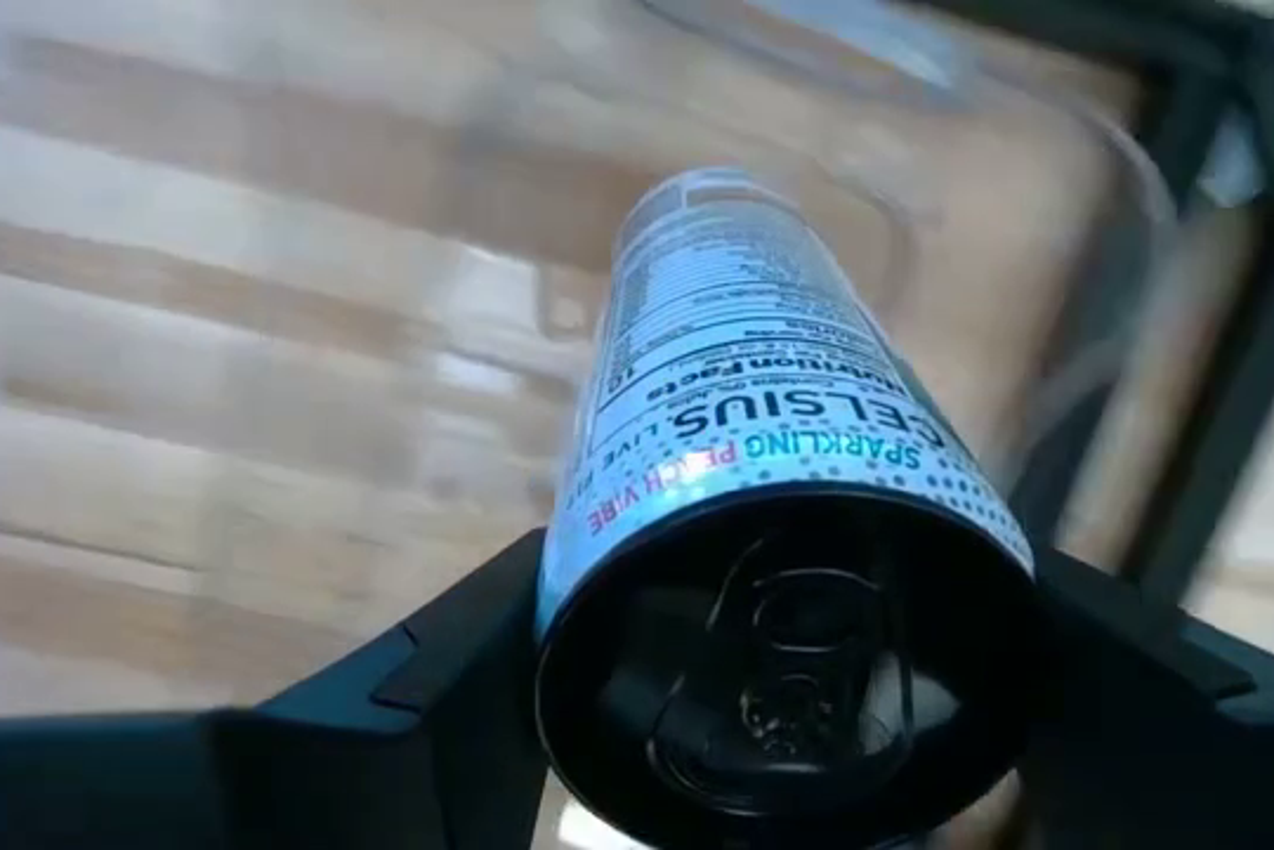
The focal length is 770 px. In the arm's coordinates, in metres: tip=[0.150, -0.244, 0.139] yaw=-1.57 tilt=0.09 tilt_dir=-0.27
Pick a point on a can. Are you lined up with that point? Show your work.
Can: at (789, 610)
Where the gripper would land: (773, 554)
Gap right in the picture ≈ -0.002 m
Gap up in the picture ≈ 0.008 m (as if seen from straight overhead; perspective puts the point's pixel below the landing spot)
Picture right, in the arm's axes = (cos(yaw), sin(yaw)) = (cos(-1.57), sin(-1.57)) = (0.001, -1.000)
Picture up, in the arm's axes = (-sin(yaw), cos(yaw)) = (1.000, 0.001)
Move = gap right × picture right + gap up × picture up = -0.002 × (0.001, -1.000) + 0.008 × (1.000, 0.001) = (0.008, 0.002) m
New position = tip + move = (0.150, -0.244) + (0.008, 0.002) = (0.158, -0.242) m
Distance to move = √(0.008² + 0.002²) = 0.008 m
Lined up (within 0.02 m)? 0.008 < 0.02, so yes
